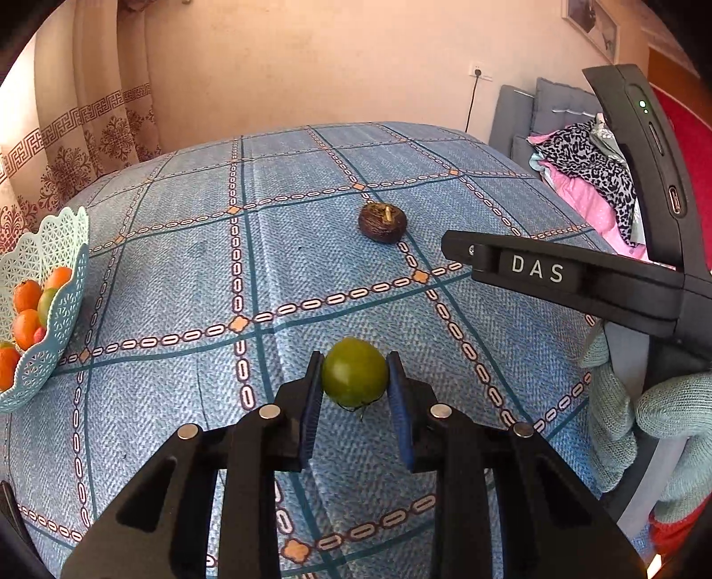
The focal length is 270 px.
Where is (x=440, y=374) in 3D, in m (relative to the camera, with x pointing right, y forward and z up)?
(0.049, 0.144, -0.047)

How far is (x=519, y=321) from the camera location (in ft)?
0.56

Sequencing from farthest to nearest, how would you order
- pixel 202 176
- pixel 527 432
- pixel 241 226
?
pixel 202 176 → pixel 241 226 → pixel 527 432

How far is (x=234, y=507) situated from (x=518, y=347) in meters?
0.18

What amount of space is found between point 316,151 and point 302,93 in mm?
848

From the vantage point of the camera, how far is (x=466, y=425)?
70 mm

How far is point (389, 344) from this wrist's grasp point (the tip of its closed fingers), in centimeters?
3.3

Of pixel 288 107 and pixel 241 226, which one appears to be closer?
pixel 241 226

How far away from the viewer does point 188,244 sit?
0.658 feet

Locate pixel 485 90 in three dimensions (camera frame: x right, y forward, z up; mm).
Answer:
(718, 1052, 1093)

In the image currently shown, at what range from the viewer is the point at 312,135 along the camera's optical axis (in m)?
0.39

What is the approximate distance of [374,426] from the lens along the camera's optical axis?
0.407 ft

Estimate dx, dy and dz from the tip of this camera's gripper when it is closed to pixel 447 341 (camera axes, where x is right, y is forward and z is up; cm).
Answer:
(5.7, 2.8, 0.5)

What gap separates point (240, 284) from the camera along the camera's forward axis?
0.18 meters

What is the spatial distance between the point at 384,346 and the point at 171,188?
0.30 m

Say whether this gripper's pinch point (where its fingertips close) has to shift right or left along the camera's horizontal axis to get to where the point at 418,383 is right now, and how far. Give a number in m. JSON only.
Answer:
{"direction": "right", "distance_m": 0.024}

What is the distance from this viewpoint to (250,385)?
130 millimetres

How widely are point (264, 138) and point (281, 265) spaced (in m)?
0.33

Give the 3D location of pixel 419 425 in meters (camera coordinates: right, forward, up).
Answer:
(0.020, 0.075, -0.041)

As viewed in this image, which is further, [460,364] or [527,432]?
[460,364]

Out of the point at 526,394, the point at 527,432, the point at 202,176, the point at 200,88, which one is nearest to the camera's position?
the point at 527,432

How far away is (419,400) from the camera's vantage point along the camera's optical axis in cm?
8.6

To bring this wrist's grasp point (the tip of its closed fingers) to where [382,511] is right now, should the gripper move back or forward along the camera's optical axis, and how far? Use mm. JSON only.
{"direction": "back", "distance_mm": 35}

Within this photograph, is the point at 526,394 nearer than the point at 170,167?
Yes

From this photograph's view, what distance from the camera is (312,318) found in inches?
6.44

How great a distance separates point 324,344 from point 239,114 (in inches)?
44.44

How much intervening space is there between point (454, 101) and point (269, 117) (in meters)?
0.91
